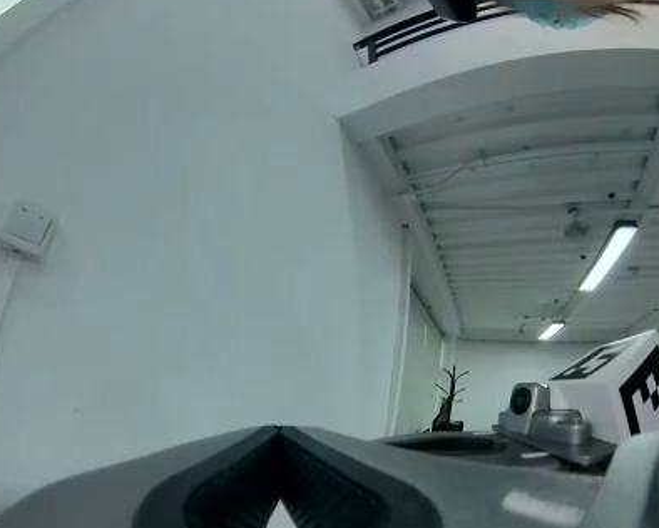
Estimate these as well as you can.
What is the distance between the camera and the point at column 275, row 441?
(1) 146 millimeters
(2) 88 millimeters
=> 2
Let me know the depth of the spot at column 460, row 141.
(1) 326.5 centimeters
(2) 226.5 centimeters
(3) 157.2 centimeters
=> 3
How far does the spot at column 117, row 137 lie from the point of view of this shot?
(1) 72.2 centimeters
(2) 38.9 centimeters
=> 2
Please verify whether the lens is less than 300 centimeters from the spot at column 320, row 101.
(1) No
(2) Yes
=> 2
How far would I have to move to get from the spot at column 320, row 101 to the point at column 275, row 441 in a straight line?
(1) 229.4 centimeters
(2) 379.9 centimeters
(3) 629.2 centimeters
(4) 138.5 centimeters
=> 4
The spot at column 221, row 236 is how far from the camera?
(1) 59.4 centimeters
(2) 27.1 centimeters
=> 1
